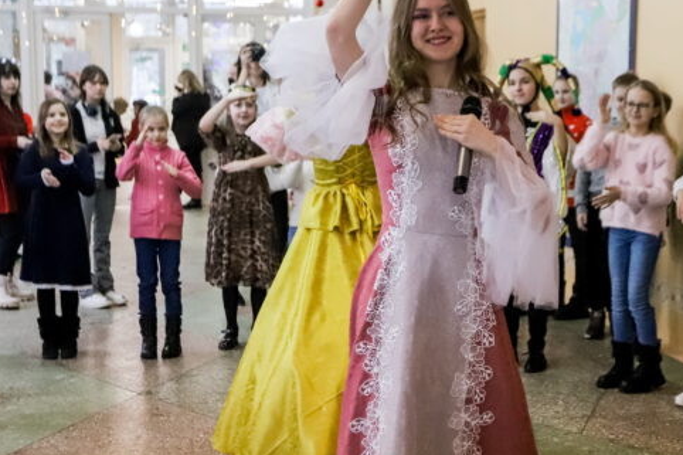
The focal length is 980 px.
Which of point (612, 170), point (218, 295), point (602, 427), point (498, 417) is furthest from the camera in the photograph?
point (218, 295)

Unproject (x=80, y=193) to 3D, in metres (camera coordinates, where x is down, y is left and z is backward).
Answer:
(-0.17, 1.30, -5.05)

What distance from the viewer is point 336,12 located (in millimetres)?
2180

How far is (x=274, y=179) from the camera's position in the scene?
4677 millimetres

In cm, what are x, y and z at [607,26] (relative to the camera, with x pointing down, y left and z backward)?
(-117, -155, -567)

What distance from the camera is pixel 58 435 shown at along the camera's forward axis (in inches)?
151

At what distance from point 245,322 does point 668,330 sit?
2364 millimetres

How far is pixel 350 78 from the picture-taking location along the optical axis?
2.18 metres

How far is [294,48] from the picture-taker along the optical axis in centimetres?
233

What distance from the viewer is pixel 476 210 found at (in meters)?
2.21

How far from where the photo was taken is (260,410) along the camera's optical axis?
308 cm

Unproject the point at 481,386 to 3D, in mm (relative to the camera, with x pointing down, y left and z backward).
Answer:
(352, -309, -2150)

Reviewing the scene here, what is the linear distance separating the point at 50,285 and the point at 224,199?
0.93m

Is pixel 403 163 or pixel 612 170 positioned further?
pixel 612 170

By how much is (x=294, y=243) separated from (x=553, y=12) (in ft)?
12.0

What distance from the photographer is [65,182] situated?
16.0ft

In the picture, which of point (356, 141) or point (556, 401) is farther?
point (556, 401)

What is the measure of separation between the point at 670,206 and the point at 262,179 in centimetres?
211

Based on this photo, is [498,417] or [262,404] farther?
[262,404]

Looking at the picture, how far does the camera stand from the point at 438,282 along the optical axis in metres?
2.15

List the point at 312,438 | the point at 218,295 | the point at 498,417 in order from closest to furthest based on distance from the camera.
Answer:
the point at 498,417 < the point at 312,438 < the point at 218,295

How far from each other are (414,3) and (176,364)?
119 inches

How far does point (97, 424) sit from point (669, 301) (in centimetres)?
308
